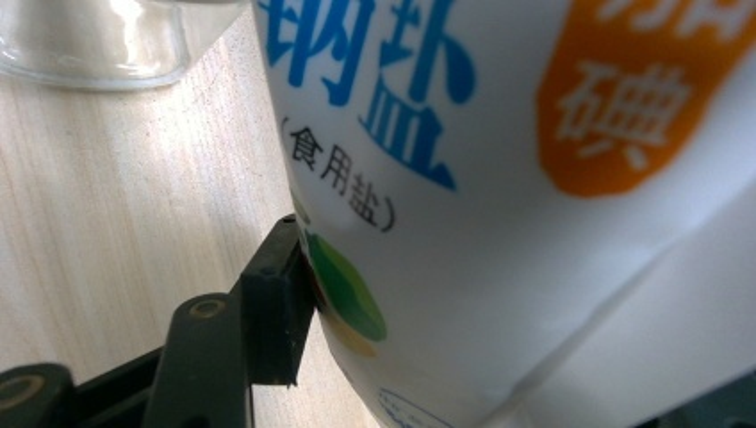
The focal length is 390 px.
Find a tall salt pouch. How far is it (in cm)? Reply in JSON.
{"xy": [517, 145], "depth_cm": 4.4}
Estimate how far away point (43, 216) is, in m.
0.122
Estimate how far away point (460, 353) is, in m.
0.063
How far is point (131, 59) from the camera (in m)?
0.146
